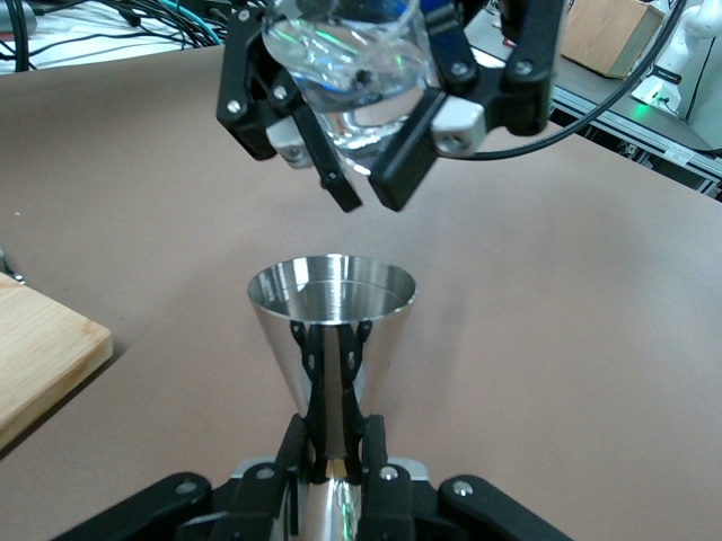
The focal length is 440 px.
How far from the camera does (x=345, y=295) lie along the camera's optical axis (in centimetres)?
14.9

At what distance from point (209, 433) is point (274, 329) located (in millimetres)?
132

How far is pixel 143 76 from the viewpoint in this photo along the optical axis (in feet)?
1.647

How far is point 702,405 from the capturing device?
0.376m

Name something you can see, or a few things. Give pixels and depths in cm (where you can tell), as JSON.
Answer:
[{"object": "glass", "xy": [350, 85]}, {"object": "jigger", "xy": [332, 338], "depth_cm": 11.5}]

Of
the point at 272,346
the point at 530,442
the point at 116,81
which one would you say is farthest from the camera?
the point at 116,81

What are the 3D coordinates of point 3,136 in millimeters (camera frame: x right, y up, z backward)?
(-281, 108, -338)

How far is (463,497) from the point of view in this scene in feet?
0.345

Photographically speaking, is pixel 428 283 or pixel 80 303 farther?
pixel 428 283

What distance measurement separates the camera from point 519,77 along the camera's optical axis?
16.2 centimetres

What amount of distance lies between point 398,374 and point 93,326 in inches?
7.07

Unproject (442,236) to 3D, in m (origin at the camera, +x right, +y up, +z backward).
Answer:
(0.080, 0.040, -0.450)

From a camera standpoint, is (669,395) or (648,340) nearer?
(669,395)

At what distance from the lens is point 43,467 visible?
185 mm

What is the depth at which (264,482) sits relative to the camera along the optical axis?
0.113 m

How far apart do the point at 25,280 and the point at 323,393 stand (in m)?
0.224

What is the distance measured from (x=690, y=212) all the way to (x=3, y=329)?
1052 mm

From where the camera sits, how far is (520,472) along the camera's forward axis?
0.263 m
